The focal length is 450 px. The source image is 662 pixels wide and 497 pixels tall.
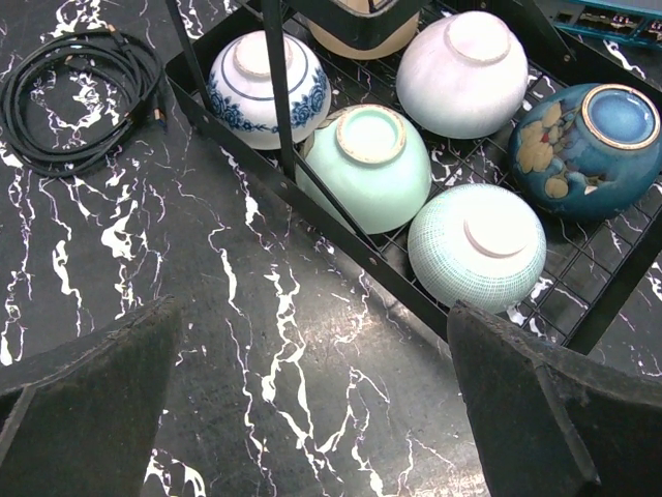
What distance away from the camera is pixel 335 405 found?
1.187 ft

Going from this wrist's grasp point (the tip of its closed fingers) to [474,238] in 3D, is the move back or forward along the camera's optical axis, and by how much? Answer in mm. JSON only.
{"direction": "forward", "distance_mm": 175}

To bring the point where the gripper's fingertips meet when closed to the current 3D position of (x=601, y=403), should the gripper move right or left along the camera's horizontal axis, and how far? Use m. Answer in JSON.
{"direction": "right", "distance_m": 0.048}

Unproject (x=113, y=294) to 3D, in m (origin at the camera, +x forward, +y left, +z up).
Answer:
(0.388, 0.192, -0.041)

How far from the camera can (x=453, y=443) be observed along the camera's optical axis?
354mm

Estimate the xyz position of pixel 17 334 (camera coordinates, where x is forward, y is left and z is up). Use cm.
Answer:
(37.4, 27.0, -7.4)

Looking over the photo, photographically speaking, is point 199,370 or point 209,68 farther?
point 209,68

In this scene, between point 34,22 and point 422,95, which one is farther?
point 34,22

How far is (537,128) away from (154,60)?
15.27 inches

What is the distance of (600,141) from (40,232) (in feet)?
1.581

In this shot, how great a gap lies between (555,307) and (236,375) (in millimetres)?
282

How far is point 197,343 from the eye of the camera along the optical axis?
0.376 metres

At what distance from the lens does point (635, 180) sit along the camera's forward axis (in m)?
0.352

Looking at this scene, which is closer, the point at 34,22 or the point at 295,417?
the point at 295,417

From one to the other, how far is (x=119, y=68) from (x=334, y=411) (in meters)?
0.410

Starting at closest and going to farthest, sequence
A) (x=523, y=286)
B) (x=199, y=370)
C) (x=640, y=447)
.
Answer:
(x=640, y=447)
(x=523, y=286)
(x=199, y=370)

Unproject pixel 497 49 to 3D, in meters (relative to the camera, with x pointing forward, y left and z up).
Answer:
(0.371, -0.137, 0.164)

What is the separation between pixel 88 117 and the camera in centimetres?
44.8

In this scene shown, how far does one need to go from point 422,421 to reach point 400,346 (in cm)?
6.2

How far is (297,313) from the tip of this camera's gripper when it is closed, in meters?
0.241

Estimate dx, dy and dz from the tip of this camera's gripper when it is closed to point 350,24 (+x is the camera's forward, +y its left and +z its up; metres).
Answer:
(0.030, -0.013, 0.109)

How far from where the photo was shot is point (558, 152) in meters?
0.359

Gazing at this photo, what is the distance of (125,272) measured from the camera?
15.53 inches

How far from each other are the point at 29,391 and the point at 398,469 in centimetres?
32.9

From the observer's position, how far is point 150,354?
0.122 metres

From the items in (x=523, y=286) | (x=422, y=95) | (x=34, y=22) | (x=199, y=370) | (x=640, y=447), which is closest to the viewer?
(x=640, y=447)

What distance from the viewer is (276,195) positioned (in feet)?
1.394
